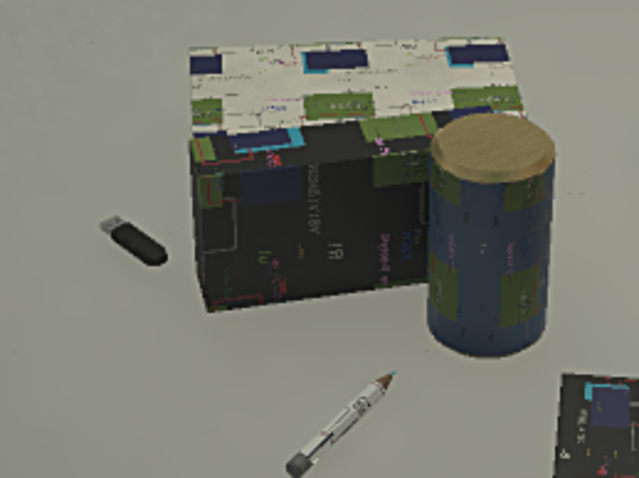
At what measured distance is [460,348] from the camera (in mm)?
1124

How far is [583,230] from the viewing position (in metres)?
1.23

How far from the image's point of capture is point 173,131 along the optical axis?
1323 mm

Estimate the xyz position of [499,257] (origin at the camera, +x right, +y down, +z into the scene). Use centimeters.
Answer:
(9.4, 1.0, 108.4)

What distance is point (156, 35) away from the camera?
142.4 centimetres

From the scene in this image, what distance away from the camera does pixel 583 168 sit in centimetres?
128.1

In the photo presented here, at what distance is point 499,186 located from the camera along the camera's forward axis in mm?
1058

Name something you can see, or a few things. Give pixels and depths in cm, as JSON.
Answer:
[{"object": "box", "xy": [314, 208], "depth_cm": 114.0}, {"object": "can", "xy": [489, 235], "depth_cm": 107.6}]

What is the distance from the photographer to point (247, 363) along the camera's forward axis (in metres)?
1.13

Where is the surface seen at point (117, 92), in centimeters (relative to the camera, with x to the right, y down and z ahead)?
(-12.9, -9.5, 136.3)

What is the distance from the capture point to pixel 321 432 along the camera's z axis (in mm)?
1066
